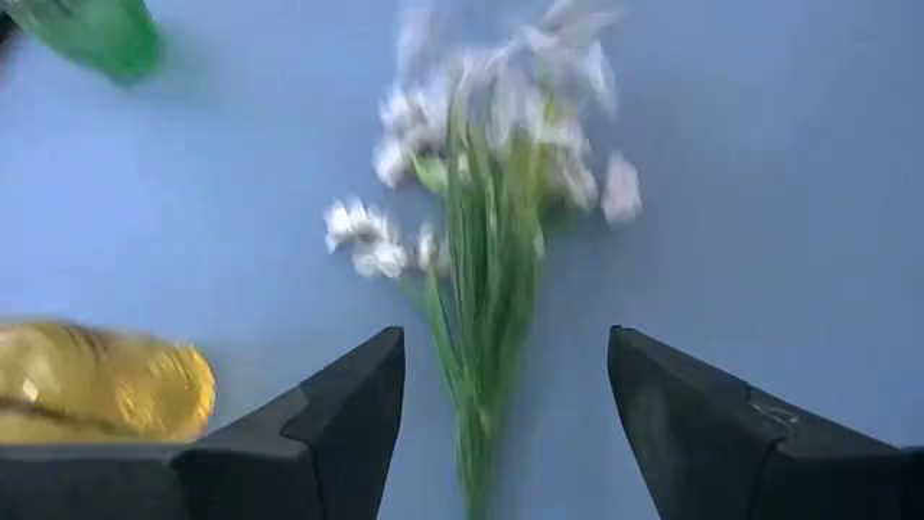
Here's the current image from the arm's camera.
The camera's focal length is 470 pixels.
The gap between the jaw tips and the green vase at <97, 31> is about 36.7 cm.
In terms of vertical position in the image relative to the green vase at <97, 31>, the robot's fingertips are further down.
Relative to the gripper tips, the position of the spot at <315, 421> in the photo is lower.
